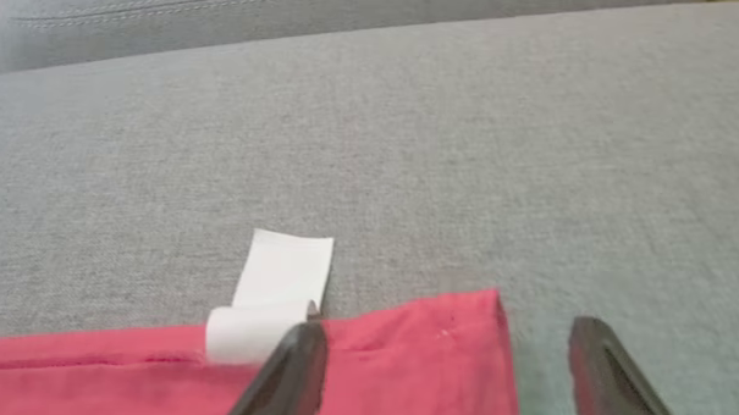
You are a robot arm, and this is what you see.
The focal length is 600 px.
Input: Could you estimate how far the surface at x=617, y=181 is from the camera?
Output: ~20.4 centimeters.
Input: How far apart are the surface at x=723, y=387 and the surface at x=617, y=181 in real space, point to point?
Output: ~8.2 centimeters.
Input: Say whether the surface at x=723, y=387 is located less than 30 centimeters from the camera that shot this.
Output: Yes.
